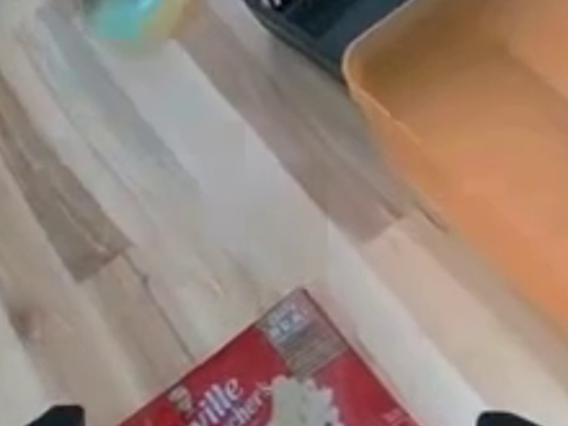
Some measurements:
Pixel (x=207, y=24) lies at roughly 54 centimetres from the camera.
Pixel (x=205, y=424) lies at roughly 39 centimetres from the camera.
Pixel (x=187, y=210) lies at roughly 47 centimetres from the camera.
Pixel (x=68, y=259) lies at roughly 47 centimetres from the camera.
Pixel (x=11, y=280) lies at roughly 48 centimetres from the camera.
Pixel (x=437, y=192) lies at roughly 41 centimetres from the camera.
